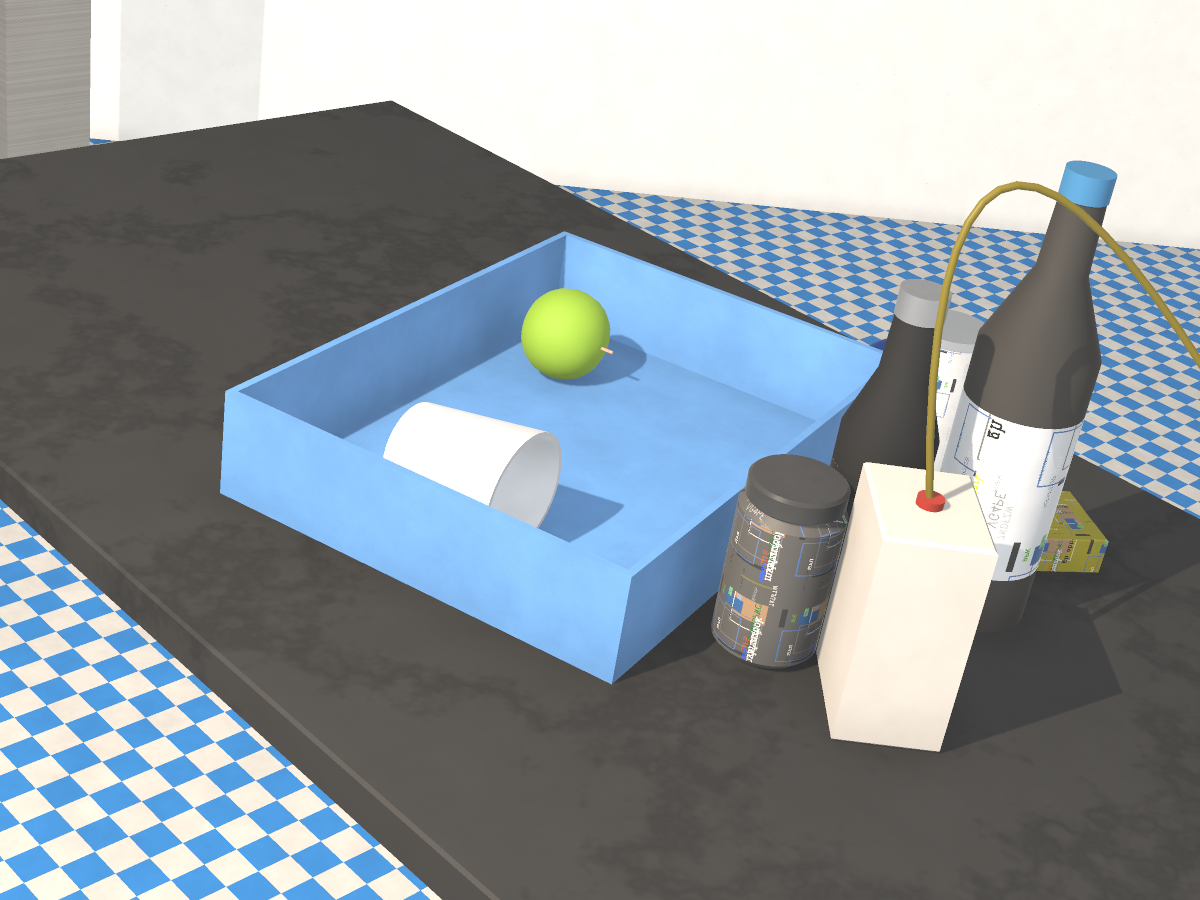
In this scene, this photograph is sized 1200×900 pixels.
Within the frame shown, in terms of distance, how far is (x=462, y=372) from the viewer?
1.36 m

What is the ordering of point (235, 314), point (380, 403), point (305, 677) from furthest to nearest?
point (235, 314) → point (380, 403) → point (305, 677)

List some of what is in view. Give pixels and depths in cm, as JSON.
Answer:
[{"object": "jar", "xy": [781, 561], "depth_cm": 103.8}, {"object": "cup", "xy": [480, 458], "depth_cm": 109.7}]

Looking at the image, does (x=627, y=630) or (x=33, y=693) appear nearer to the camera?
(x=627, y=630)

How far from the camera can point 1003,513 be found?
1108 millimetres

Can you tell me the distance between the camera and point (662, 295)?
1.41 m

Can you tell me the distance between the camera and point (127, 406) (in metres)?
1.24

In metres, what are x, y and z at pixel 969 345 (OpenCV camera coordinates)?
(0.256, -0.072, 1.244)

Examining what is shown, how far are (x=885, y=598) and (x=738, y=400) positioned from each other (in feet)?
1.39

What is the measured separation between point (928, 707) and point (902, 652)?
0.04 m

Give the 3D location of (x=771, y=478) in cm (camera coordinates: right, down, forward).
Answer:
(10.0, 1.7, 104.3)

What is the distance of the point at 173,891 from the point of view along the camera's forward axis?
1.93 metres

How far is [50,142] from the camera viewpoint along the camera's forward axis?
2722mm

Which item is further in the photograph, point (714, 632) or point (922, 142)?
point (922, 142)

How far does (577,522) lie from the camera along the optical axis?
119.1cm

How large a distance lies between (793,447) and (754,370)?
0.22 meters

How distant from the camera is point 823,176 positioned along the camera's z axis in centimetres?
401.5

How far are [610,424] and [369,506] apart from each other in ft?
0.89
